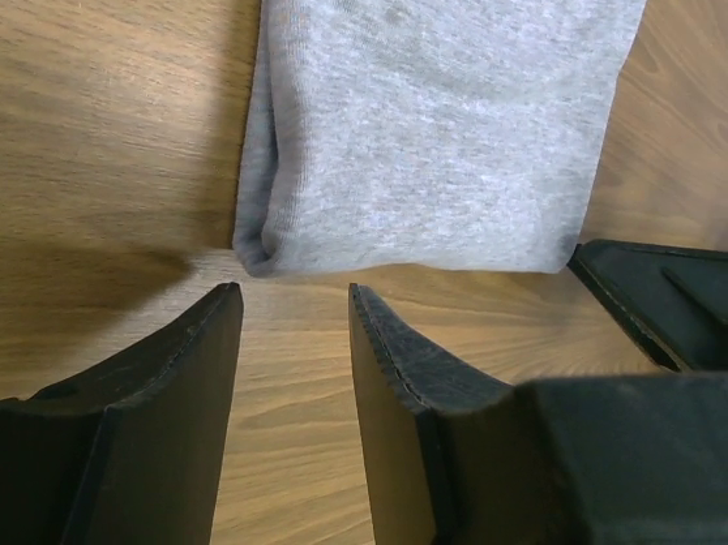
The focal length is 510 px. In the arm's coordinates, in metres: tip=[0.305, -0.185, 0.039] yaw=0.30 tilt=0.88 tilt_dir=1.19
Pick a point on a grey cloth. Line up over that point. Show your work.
Grey cloth: pixel (442, 56)
Spot straight below the gripper: (269, 283)
Offset right in the picture ≈ 0.070 m
Offset up in the picture ≈ 0.070 m
Picture right, in the arm's axes = (cos(yaw), sin(yaw)) = (cos(0.30), sin(0.30)) = (0.955, 0.296)
Picture up, in the arm's axes = (-sin(yaw), cos(yaw)) = (-0.296, 0.955)
Move = offset right × picture right + offset up × picture up = 0.070 × (0.955, 0.296) + 0.070 × (-0.296, 0.955) = (0.046, 0.088) m
New position = tip + move = (0.305, -0.185) + (0.046, 0.088) = (0.351, -0.097) m
Length of the move = √(0.046² + 0.088²) = 0.099 m
Lined up before the move (within 0.02 m)? 0.099 ≥ 0.02, so no
